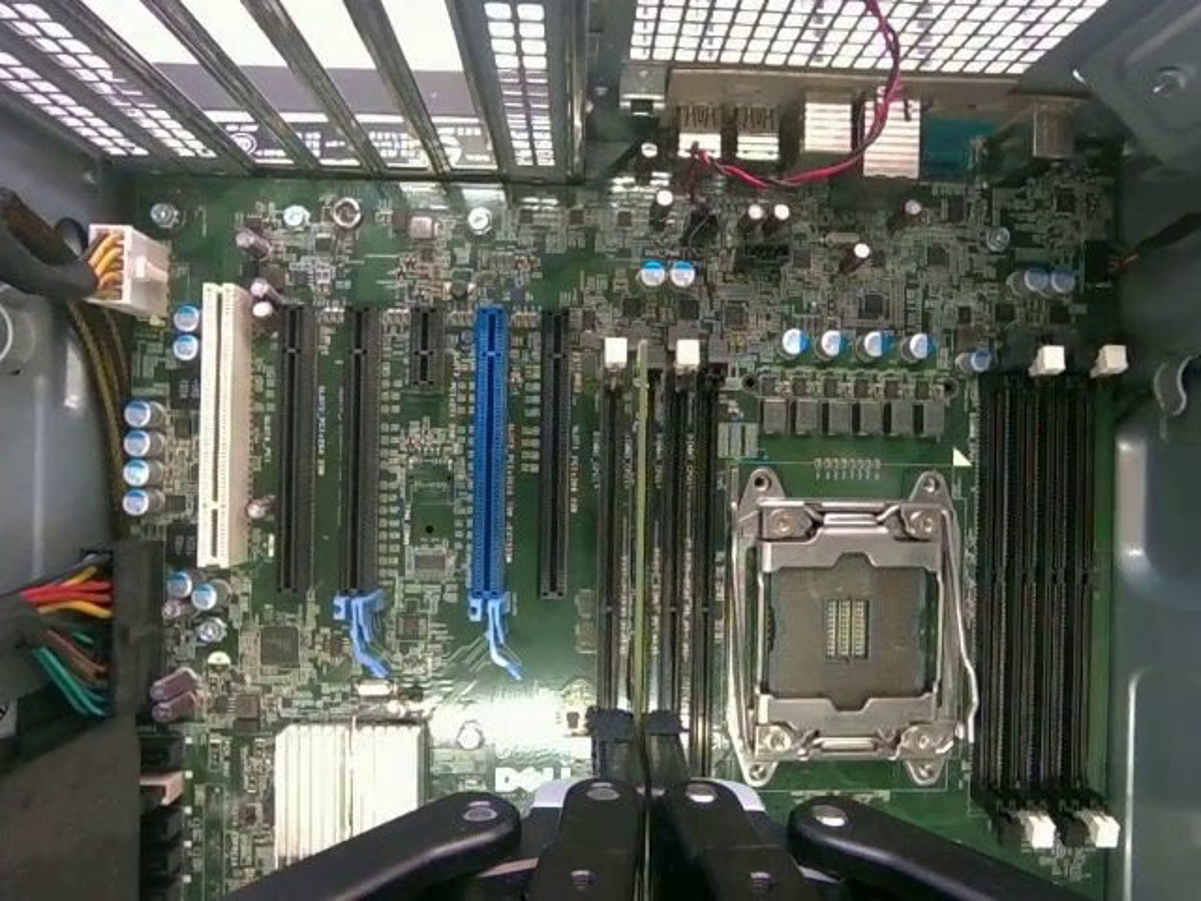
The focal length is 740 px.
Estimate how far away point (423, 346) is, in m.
0.232
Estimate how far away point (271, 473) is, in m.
0.235
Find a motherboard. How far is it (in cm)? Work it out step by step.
Location: (515, 460)
Edges: (134, 525), (1108, 521)
Size in pixels = √((1108 - 134)² + (525 - 521)²) = 974 px
Physical size ≈ 31.7 cm
Depth = focal length · physical size / size in pixels = 740 · 31.7 / 974 = 24.1 cm
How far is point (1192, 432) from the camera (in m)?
0.219
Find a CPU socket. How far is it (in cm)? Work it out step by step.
Location: (849, 629)
Edges: (852, 500), (852, 759)
Size in pixels = 759 - 500 = 259 px
Physical size ≈ 8.4 cm
Depth = focal length · physical size / size in pixels = 740 · 8.4 / 259 = 24.0 cm
